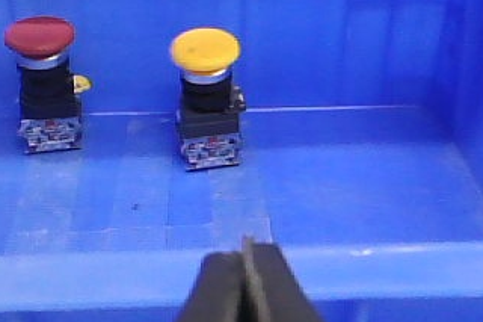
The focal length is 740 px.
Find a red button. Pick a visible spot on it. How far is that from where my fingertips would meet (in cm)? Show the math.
Where the fingertips would meet: at (244, 303), depth ≈ 11.7 cm
Red button: at (38, 38), depth ≈ 40.4 cm
Forward = object depth - fingertip depth = 40.4 - 11.7 = 28.7 cm
Right of the fingertips ≈ -11.1 cm
Down from the fingertips ≈ -6.6 cm
Straight-line distance = sqrt(forward^2 + right^2 + down^2) = sqrt(28.7^2 + (-11.1)^2 + (-6.6)^2) = 31.5 cm
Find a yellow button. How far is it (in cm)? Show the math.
Location: (201, 50)
Edges: (171, 50), (239, 50)
Size in pixels = 239 - 171 = 68 px
Real size ≈ 3.6 cm
Depth = focal length * real size / size in pixels = 740 * 3.6 / 68 = 39.2 cm
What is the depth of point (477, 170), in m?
0.412
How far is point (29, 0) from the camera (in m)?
0.428
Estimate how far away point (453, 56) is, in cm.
44.4
